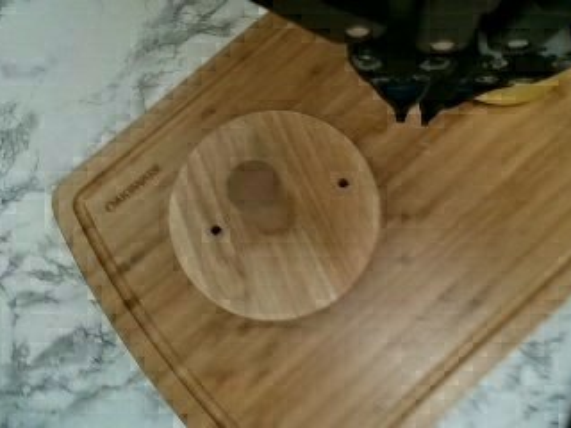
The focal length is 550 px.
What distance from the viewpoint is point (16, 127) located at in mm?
454

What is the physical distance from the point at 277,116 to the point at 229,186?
0.305ft

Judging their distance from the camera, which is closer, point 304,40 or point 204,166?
point 204,166

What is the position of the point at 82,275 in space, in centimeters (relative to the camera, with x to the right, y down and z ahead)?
(-14.3, 4.4, 40.1)

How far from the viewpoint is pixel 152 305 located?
390 mm

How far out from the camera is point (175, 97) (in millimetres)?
420

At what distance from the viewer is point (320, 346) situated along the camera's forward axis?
0.368 m

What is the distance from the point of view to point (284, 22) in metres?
0.423

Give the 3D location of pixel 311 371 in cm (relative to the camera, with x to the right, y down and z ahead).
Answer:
(1.7, 10.5, 36.6)

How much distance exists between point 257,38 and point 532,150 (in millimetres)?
219

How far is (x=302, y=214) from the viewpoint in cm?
36.3

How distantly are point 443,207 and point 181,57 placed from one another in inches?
9.24

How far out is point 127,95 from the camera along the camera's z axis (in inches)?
17.44

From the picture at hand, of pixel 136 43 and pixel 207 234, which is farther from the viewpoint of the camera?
pixel 136 43

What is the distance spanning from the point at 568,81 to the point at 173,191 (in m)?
0.288

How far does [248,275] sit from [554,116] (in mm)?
239

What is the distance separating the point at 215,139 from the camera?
38.1 cm

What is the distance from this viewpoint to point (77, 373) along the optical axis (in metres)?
0.407

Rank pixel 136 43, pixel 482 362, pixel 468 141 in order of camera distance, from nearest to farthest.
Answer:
pixel 482 362 → pixel 468 141 → pixel 136 43

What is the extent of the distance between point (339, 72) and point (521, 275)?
0.193 meters

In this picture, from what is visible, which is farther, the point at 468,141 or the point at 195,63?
the point at 195,63

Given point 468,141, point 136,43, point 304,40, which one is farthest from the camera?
point 136,43

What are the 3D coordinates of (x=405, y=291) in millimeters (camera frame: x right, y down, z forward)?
(81, 52, 367)
